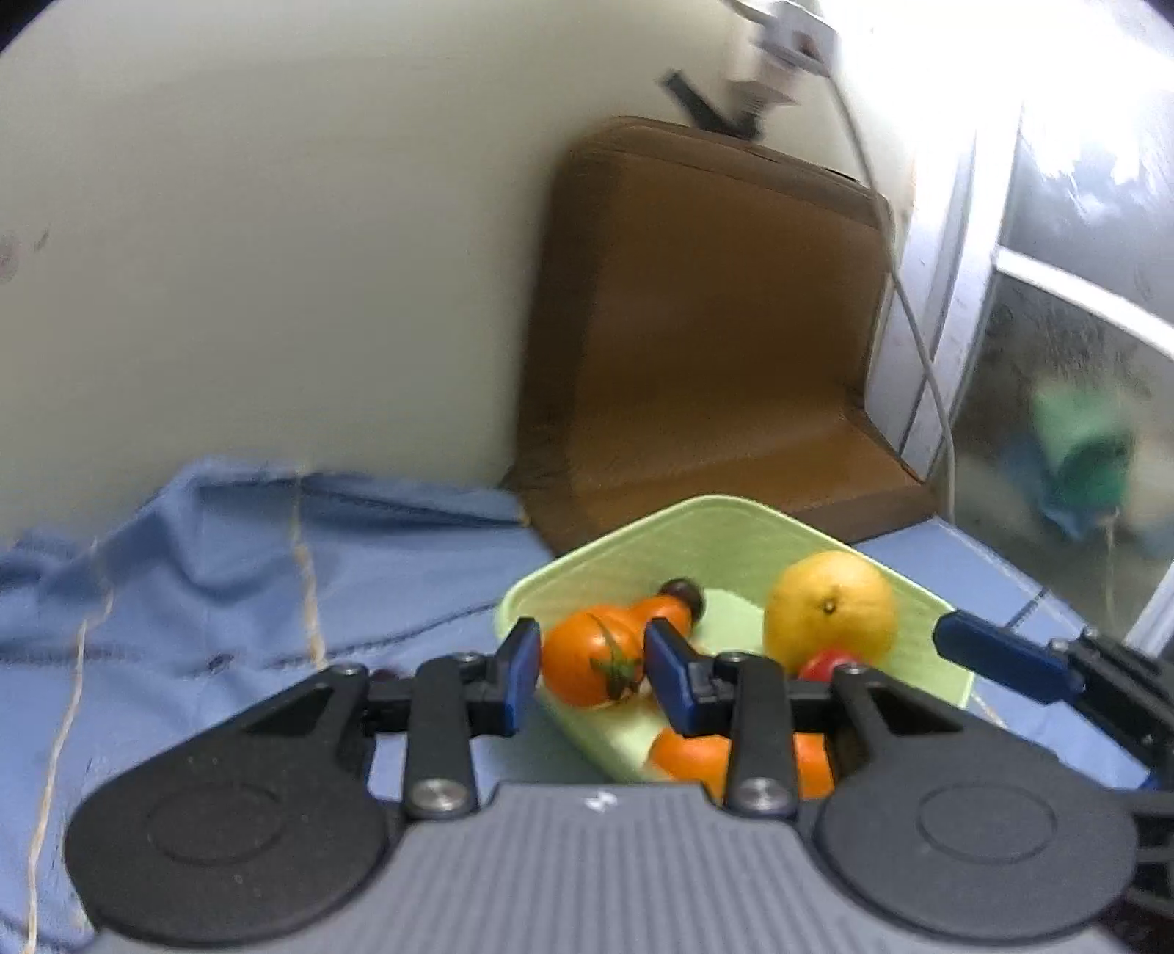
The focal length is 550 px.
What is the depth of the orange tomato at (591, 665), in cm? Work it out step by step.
Real size: about 3.9 cm
Edges: (591, 608), (591, 707)
Size in pixels = 707 - 608 = 99 px
Distance = focal length * real size / size in pixels = 550 * 3.9 / 99 = 21.7 cm
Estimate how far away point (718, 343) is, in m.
0.380
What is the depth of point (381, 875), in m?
0.045
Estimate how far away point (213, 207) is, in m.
0.200
